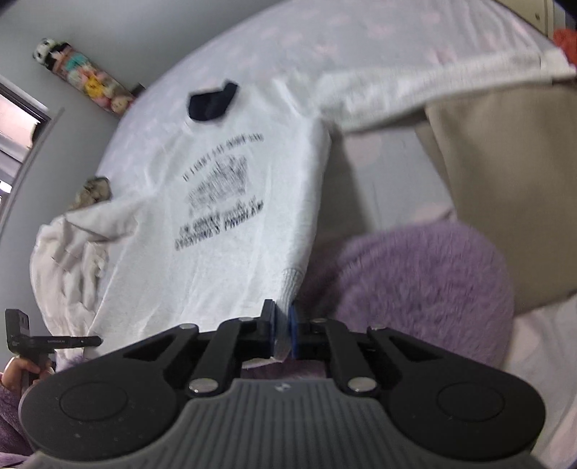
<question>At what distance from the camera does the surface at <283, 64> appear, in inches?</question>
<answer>23.0</answer>
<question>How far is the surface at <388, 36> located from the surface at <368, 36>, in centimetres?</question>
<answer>5.2</answer>
